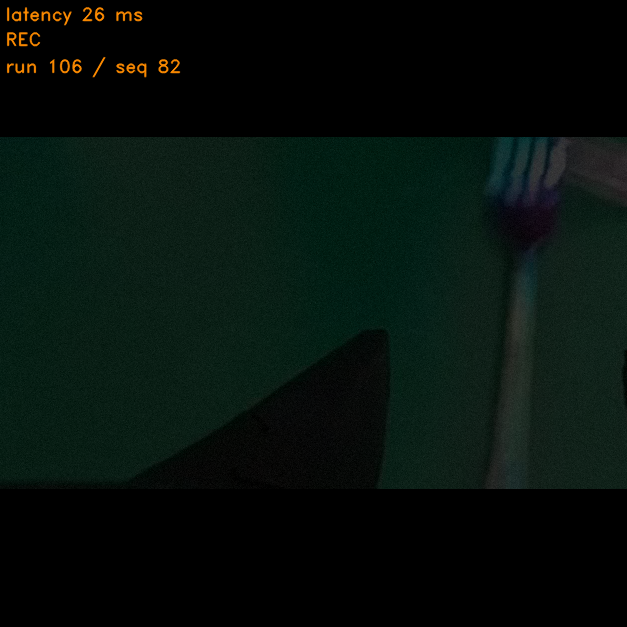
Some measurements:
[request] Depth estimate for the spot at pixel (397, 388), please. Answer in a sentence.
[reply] I'd say 17.6cm.
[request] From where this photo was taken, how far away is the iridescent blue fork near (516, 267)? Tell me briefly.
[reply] Looks like 19.4cm.
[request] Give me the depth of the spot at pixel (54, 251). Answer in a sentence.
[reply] It's roughly 20.3cm from the lens.
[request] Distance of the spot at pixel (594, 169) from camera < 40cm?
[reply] yes
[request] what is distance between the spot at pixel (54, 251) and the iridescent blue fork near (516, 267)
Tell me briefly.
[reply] Estimated: 13.6cm.
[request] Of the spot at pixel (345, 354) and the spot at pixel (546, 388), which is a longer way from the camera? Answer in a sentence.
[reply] That's the spot at pixel (546, 388).
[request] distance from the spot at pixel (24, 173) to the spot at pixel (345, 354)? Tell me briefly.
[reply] Looks like 16.2cm.
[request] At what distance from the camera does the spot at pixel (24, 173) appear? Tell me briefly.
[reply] Looks like 21.8cm.
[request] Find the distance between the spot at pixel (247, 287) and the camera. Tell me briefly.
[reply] Maybe 19.4cm.
